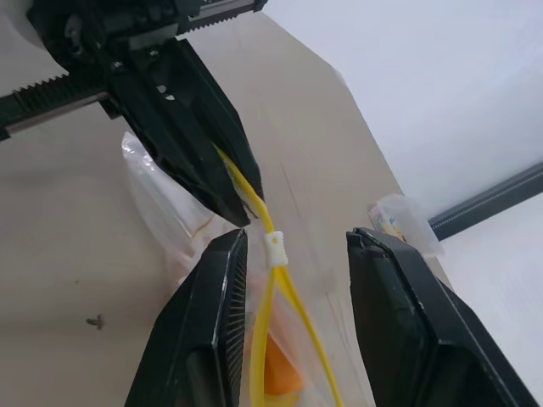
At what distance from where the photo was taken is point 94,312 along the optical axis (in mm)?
158

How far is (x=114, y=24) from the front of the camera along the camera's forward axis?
4.29 inches

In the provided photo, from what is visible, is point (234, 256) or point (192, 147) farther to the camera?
point (192, 147)

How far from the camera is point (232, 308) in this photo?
2.78 inches

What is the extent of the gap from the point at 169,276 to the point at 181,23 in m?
0.134

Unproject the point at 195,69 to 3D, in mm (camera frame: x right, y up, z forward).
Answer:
(-27, 52, 128)

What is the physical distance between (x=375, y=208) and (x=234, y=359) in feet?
1.466

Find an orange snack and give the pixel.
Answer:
[280, 373]

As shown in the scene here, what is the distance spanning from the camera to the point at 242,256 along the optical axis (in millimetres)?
89

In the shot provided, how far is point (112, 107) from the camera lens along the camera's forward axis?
0.130 m

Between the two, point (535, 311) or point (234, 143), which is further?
point (535, 311)

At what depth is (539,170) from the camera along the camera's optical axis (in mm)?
734

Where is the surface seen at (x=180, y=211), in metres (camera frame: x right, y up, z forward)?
(-0.057, -0.005, 0.221)

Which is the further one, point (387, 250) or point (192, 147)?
point (192, 147)

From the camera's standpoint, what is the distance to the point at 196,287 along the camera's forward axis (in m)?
0.069

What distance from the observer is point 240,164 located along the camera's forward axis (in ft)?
0.427

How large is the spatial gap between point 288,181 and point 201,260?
11.62 inches

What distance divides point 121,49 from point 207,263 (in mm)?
88

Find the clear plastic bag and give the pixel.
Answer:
(165, 220)
